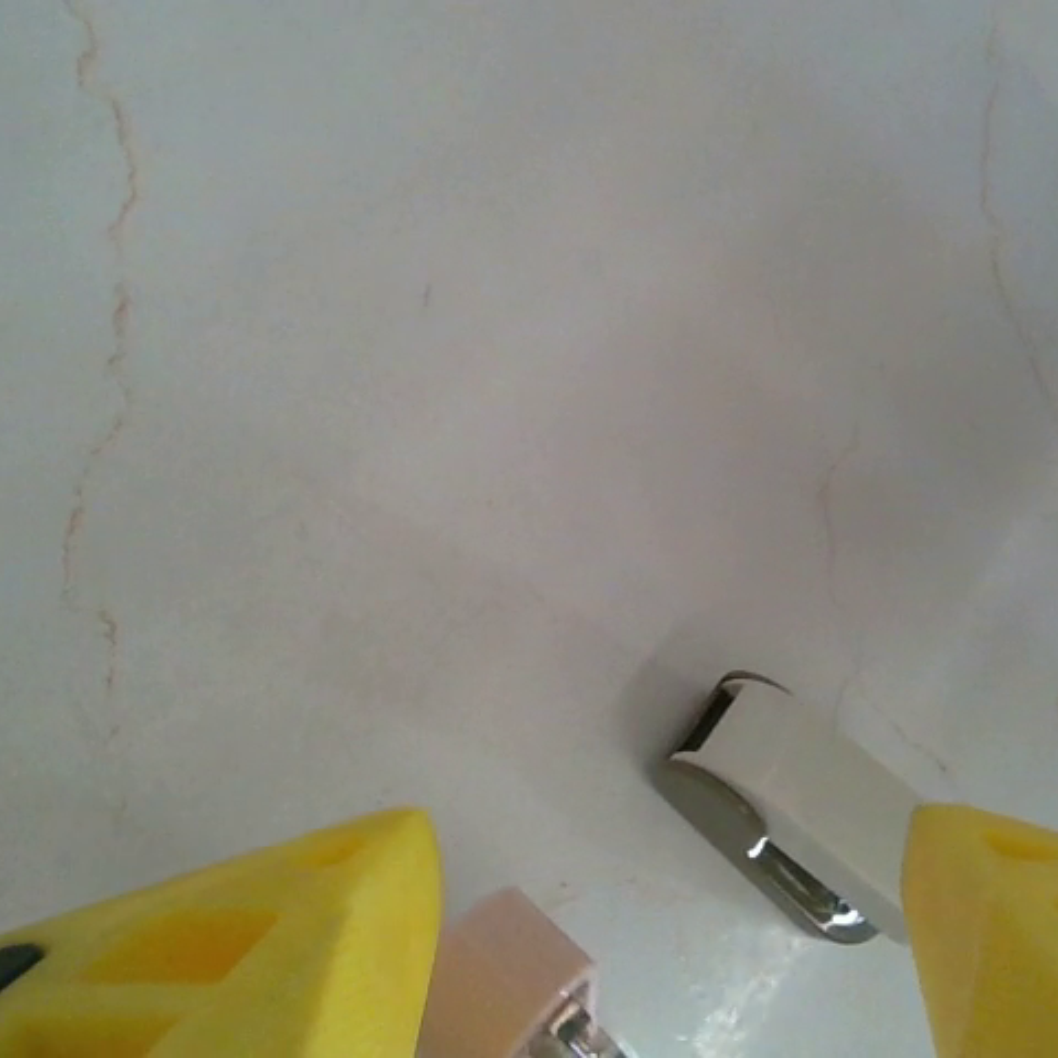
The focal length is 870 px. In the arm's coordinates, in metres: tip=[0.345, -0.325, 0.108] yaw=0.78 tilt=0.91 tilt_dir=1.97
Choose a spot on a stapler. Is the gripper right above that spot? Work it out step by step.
Stapler: at (801, 810)
Going straight down, the gripper lands at: (480, 857)
Gap right in the image ≈ 0.052 m
Gap up in the image ≈ 0.009 m
Image right, in the arm's axes = (cos(yaw), sin(yaw)) = (cos(0.78), sin(0.78)) = (0.711, 0.703)
Image up, in the arm's axes = (-sin(yaw), cos(yaw)) = (-0.703, 0.711)
Move = gap right × image right + gap up × image up = 0.052 × (0.711, 0.703) + 0.009 × (-0.703, 0.711) = (0.031, 0.043) m
Goal = tip + move = (0.345, -0.325) + (0.031, 0.043) = (0.376, -0.282) m
Length of the move = √(0.031² + 0.043²) = 0.053 m
Lined up (within 0.02 m)? 0.053 ≥ 0.02, so no
